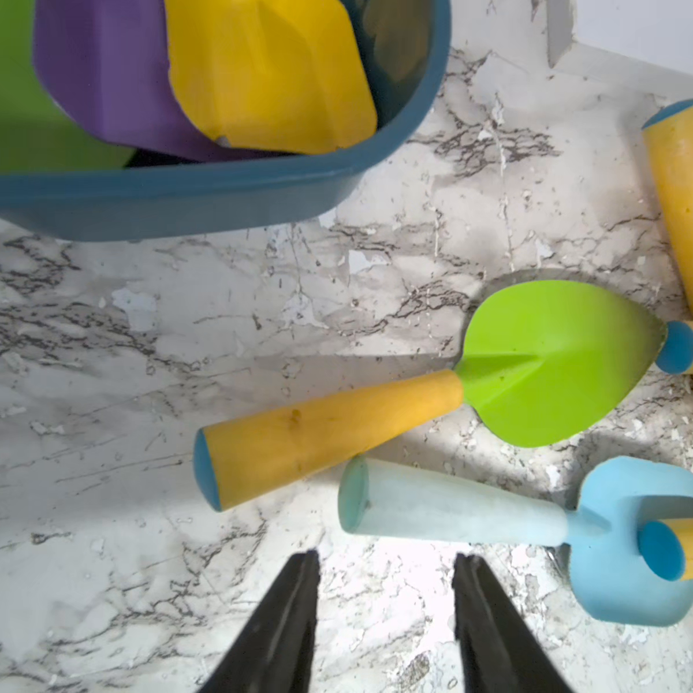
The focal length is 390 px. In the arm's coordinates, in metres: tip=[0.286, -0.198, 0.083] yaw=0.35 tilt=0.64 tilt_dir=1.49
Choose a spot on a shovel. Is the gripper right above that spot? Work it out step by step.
Shovel: at (392, 499)
Spot straight below the gripper: (350, 522)
Gap right in the image: about 0.014 m
Gap up in the image: about 0.007 m
Image right, in the arm's axes = (cos(yaw), sin(yaw)) = (cos(0.35), sin(0.35)) = (0.939, 0.343)
Image up, in the arm's axes = (-sin(yaw), cos(yaw)) = (-0.343, 0.939)
Move = gap right * image right + gap up * image up = 0.014 * (0.939, 0.343) + 0.007 * (-0.343, 0.939) = (0.011, 0.011) m
Target = tip + move = (0.286, -0.198) + (0.011, 0.011) = (0.297, -0.187) m
Length of the move = sqrt(0.011^2 + 0.011^2) = 0.016 m
Lined up (within 0.02 m)? 0.016 < 0.02, so yes
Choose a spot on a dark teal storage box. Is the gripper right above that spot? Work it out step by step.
Dark teal storage box: at (46, 198)
Spot straight below the gripper: (350, 522)
Gap right in the image: about -0.076 m
Gap up in the image: about 0.081 m
Image right, in the arm's axes = (cos(yaw), sin(yaw)) = (cos(0.35), sin(0.35)) = (0.939, 0.343)
Image up, in the arm's axes = (-sin(yaw), cos(yaw)) = (-0.343, 0.939)
Move = gap right * image right + gap up * image up = -0.076 * (0.939, 0.343) + 0.081 * (-0.343, 0.939) = (-0.099, 0.050) m
Target = tip + move = (0.286, -0.198) + (-0.099, 0.050) = (0.187, -0.148) m
Length of the move = sqrt((-0.099)^2 + 0.050^2) = 0.111 m
Lined up (within 0.02 m)? 0.111 >= 0.02, so no
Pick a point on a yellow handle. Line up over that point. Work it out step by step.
Yellow handle: at (254, 453)
Spot straight below the gripper: (350, 522)
Gap right in the image: about -0.032 m
Gap up in the image: about 0.023 m
Image right, in the arm's axes = (cos(yaw), sin(yaw)) = (cos(0.35), sin(0.35)) = (0.939, 0.343)
Image up, in the arm's axes = (-sin(yaw), cos(yaw)) = (-0.343, 0.939)
Move = gap right * image right + gap up * image up = -0.032 * (0.939, 0.343) + 0.023 * (-0.343, 0.939) = (-0.038, 0.011) m
Target = tip + move = (0.286, -0.198) + (-0.038, 0.011) = (0.248, -0.187) m
Length of the move = sqrt((-0.038)^2 + 0.011^2) = 0.040 m
Lined up to begin with (within 0.02 m)? 0.040 >= 0.02, so no
